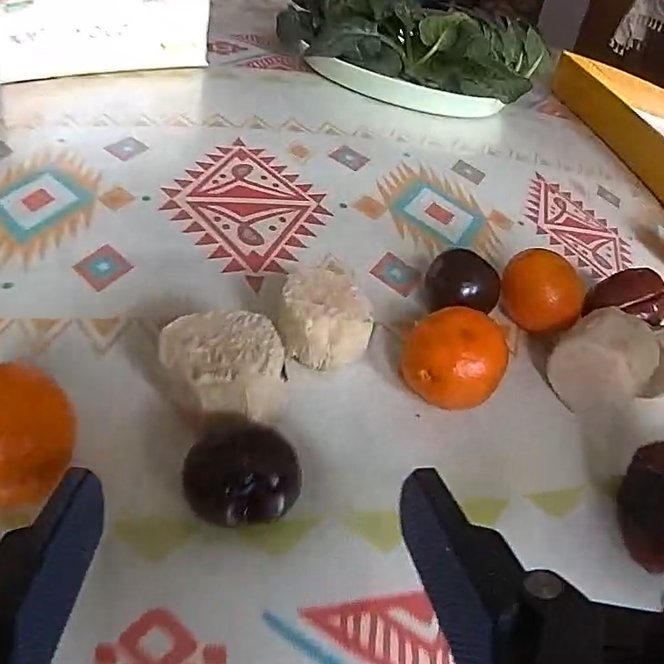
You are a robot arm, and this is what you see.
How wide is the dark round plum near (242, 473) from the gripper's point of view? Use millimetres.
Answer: 29 mm.
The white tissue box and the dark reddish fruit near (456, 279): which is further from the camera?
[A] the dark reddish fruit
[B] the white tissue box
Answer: [B] the white tissue box
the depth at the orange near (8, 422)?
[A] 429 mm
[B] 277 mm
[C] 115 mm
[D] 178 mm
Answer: [C] 115 mm
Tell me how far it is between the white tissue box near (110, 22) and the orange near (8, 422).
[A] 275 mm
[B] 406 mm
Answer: [A] 275 mm
